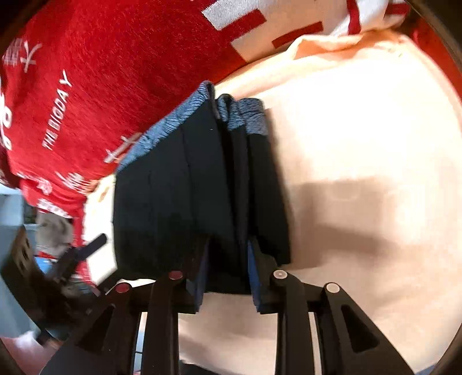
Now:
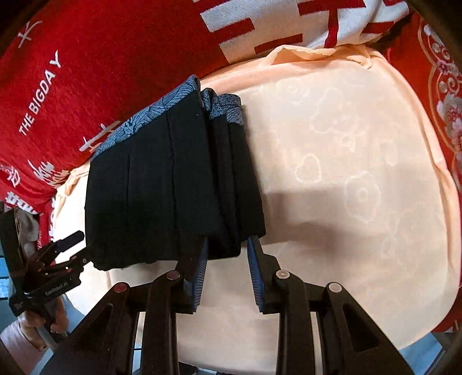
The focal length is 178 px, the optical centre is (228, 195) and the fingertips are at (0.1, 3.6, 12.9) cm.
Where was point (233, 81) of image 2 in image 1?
[254, 82]
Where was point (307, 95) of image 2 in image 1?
[337, 91]
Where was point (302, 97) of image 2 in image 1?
[332, 95]
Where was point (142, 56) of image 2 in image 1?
[151, 65]
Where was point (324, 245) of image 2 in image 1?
[358, 252]
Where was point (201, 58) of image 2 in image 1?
[215, 60]
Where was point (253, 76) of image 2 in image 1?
[275, 74]
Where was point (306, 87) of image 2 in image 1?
[335, 82]
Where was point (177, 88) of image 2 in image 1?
[189, 98]
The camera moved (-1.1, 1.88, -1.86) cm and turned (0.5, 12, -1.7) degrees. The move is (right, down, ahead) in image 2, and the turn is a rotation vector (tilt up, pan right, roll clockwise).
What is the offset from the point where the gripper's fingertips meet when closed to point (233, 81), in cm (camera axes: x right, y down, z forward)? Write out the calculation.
Same point in image 1: (254, 82)
Lens distortion: too large to triangulate
Depth ~ 22.0 cm
Right of the camera ~ 0.7 cm
Down from the camera ~ -16.5 cm
Offset = (right, down, depth) - fingertips = (0.7, -16.5, 22.0) - (0.1, 3.6, 12.9) = (0.6, -20.1, 9.1) cm
Would the fingertips close on that exact spot? no
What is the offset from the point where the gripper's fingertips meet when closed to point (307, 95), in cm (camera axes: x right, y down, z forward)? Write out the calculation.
Same point in image 1: (337, 91)
Lens distortion: too large to triangulate
Depth ~ 18.6 cm
Right of the camera ~ 10.2 cm
Down from the camera ~ -12.9 cm
Offset = (right, down, depth) - fingertips = (10.2, -12.9, 18.6) - (0.1, 3.6, 12.9) = (10.1, -16.5, 5.7) cm
Would the fingertips close on that exact spot? no
